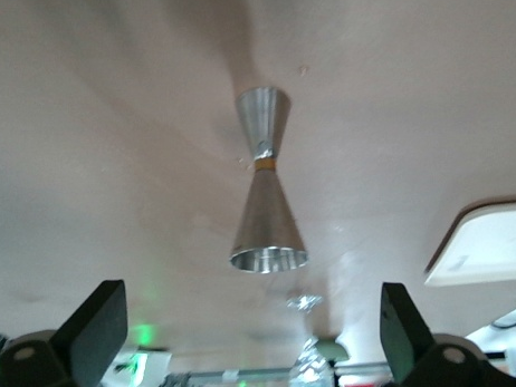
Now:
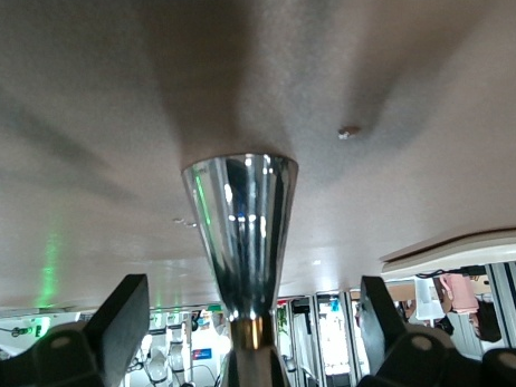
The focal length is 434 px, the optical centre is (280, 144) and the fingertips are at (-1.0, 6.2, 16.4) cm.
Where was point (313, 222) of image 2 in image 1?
[321, 171]
